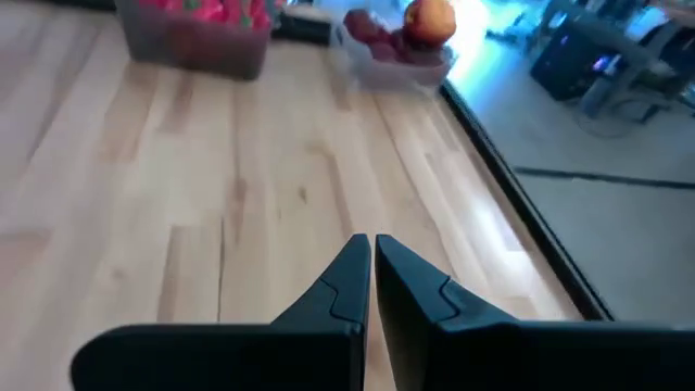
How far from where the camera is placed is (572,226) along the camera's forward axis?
73.33 inches

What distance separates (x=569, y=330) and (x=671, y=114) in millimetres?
4459

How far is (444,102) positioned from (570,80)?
3.078 metres

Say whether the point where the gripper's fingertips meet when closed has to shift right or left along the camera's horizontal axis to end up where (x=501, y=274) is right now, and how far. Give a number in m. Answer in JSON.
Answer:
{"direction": "right", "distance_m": 0.158}

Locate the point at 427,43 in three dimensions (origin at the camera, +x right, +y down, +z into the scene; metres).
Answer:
(0.132, -0.246, 0.568)

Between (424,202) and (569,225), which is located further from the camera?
(569,225)

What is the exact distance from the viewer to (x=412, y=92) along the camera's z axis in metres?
0.601

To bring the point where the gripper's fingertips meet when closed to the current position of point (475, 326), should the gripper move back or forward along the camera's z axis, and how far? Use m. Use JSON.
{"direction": "back", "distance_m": 0.053}

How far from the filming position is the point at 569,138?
8.458 ft

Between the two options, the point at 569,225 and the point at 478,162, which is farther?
the point at 569,225

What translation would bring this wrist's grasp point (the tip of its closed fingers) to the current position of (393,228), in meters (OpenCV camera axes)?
(0.042, 0.016, 0.279)

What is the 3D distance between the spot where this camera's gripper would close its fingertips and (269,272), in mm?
228

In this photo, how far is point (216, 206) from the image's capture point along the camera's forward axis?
35.0 centimetres

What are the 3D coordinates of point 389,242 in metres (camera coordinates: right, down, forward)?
(0.012, 0.013, 0.099)

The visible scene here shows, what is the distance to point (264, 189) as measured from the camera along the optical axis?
38.1cm

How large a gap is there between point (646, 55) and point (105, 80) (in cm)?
336.3

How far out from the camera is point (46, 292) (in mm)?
261

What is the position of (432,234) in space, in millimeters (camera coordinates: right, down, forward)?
(98, 42, 397)

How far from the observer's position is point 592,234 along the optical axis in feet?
6.081

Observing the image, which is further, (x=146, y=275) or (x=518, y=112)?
(x=518, y=112)

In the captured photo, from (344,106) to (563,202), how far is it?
1.925 m

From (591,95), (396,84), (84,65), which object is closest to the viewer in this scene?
(84,65)

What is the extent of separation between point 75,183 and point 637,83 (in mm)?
3717

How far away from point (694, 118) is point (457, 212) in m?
4.282

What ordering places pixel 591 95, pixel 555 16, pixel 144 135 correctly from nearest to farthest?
pixel 144 135
pixel 591 95
pixel 555 16

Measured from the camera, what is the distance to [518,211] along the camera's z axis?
45.7 centimetres

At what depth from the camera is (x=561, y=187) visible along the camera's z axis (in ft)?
6.897
